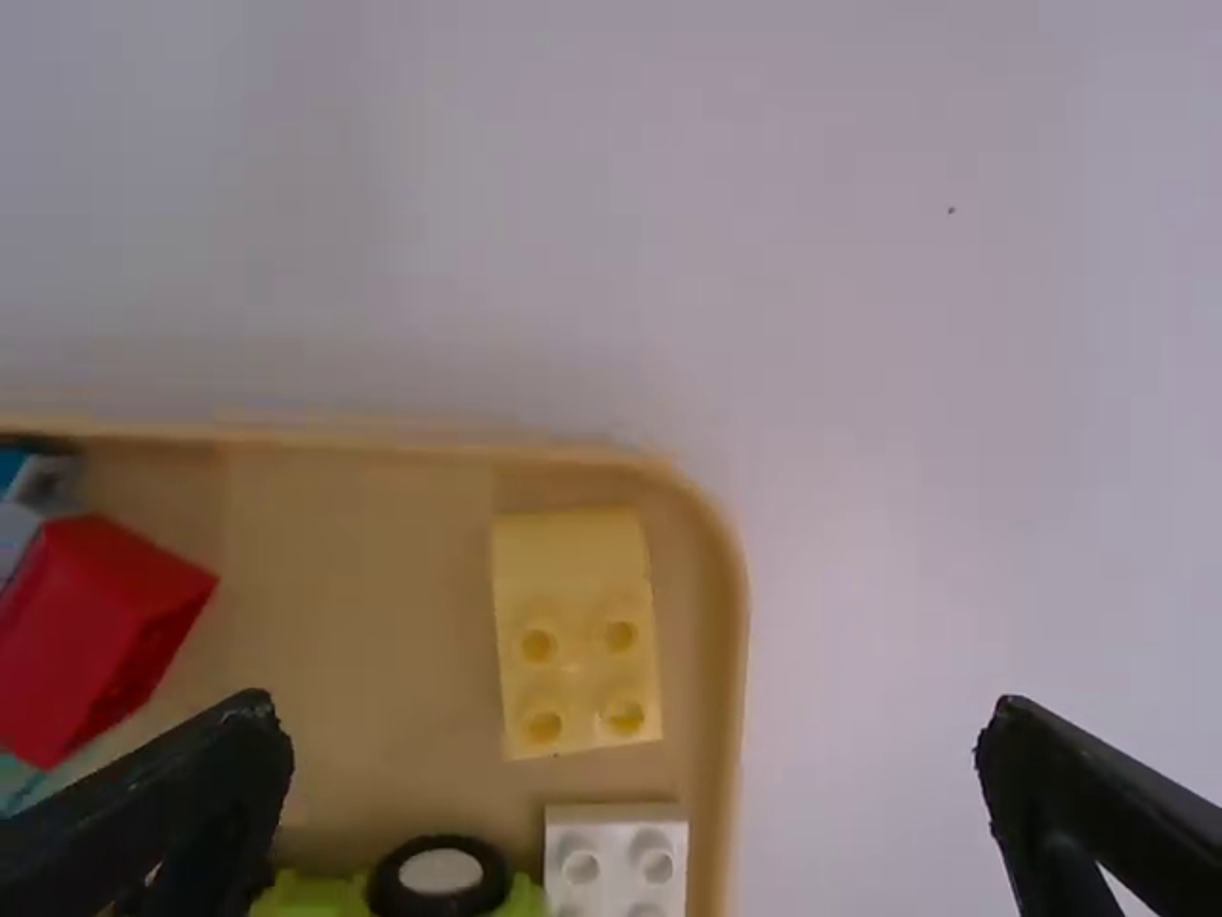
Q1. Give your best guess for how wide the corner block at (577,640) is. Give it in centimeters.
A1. 3 centimeters.

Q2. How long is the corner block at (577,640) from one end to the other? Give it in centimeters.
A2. 5 centimeters.

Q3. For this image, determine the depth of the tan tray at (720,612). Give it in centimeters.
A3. 17 centimeters.

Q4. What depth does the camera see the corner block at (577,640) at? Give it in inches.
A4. 6 inches.

